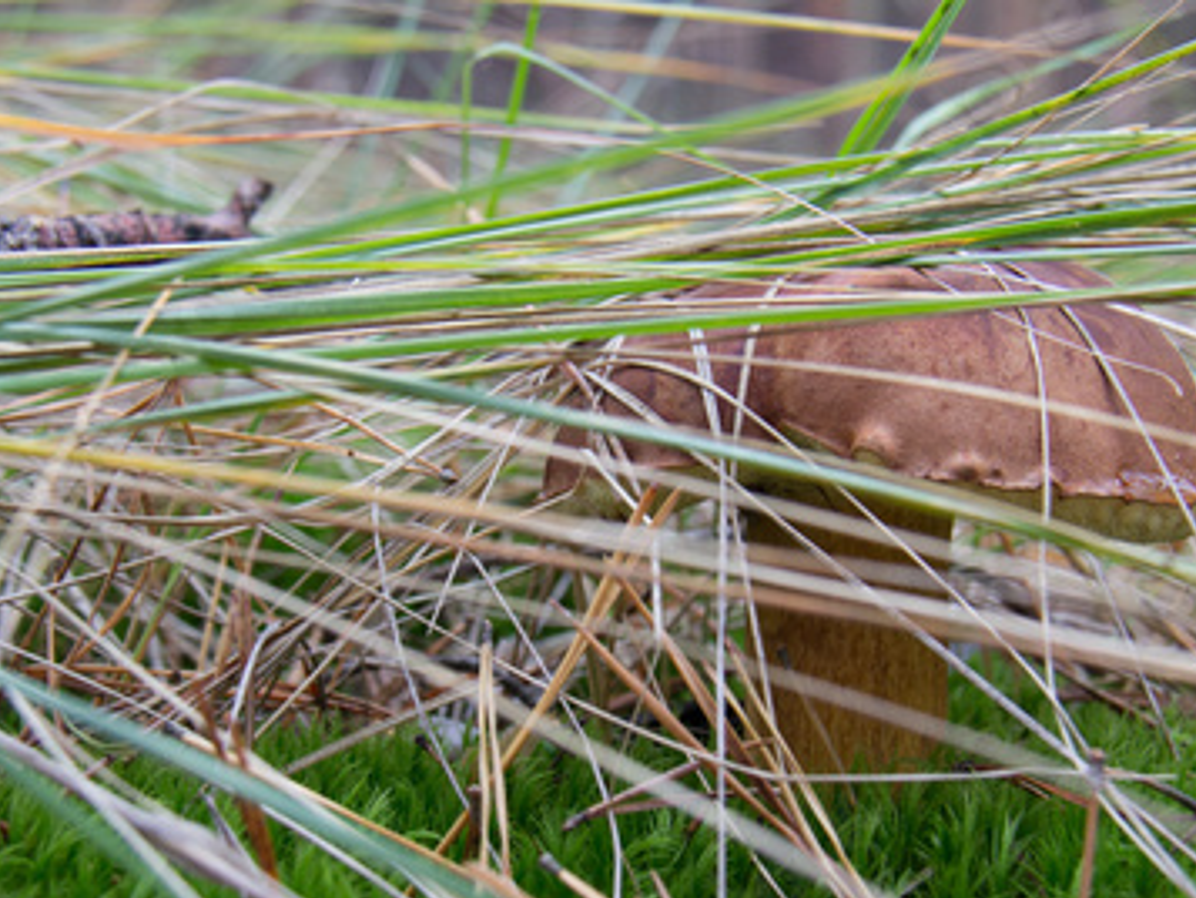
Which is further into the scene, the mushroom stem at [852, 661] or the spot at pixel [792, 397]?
the mushroom stem at [852, 661]

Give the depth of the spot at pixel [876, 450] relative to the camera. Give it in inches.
6.9 inches

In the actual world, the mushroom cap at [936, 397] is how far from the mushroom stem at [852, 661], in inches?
2.2 inches

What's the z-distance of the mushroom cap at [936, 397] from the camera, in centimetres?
17.7 centimetres

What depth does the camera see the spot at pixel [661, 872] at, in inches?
7.3 inches

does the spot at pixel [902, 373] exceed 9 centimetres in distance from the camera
yep

